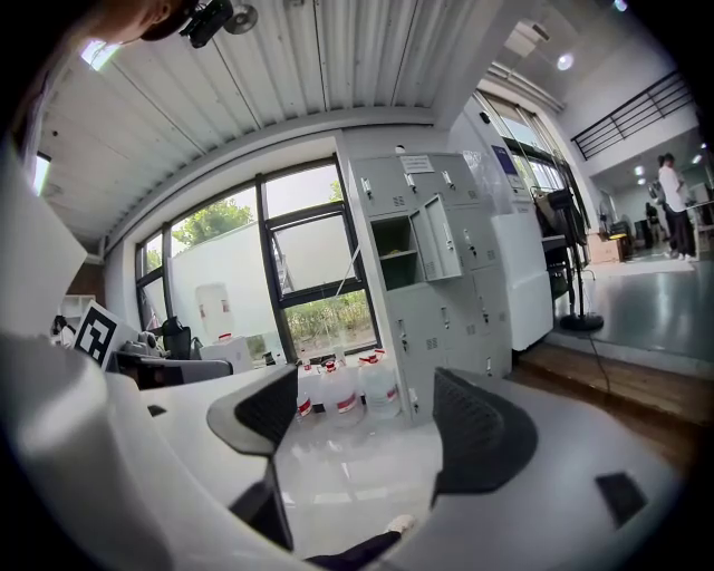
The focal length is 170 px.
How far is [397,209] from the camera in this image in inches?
38.10

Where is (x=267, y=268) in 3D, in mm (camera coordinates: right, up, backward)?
(-940, 176, -1566)

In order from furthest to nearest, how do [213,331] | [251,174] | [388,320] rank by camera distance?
[251,174] → [213,331] → [388,320]

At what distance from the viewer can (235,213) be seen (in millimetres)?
1646

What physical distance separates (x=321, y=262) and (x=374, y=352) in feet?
3.381

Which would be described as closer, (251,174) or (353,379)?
(353,379)

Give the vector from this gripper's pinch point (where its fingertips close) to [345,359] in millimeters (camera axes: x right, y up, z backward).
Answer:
(-125, -595, -1289)

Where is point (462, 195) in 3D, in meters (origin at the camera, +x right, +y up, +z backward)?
(0.713, 0.629, -0.989)

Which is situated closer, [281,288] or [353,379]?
[353,379]

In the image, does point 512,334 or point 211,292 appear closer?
point 512,334

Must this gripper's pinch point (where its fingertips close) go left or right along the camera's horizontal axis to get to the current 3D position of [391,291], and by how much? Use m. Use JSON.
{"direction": "right", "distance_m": 0.182}

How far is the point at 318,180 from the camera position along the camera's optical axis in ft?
5.670

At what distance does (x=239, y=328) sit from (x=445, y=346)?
6.482ft

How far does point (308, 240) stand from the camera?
1.725 m

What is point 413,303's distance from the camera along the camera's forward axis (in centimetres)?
94.7

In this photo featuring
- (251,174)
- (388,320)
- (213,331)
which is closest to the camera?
(388,320)

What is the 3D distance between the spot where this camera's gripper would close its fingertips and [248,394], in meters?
0.069

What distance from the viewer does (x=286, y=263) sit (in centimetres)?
170.9

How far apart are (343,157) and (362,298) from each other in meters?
1.427

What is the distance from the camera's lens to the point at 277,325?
61.08 inches

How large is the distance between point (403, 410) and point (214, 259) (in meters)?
2.424

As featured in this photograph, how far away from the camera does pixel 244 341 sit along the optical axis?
126.3 centimetres

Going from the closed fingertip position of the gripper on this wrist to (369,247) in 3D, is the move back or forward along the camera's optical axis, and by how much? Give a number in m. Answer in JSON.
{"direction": "forward", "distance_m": 0.895}

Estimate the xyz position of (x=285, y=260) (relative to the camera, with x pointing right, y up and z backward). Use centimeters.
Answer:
(-81.0, 27.1, -171.0)

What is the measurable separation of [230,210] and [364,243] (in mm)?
1777

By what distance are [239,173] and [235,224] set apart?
23.74 inches

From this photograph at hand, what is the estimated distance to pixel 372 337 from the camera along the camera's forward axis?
170.2cm
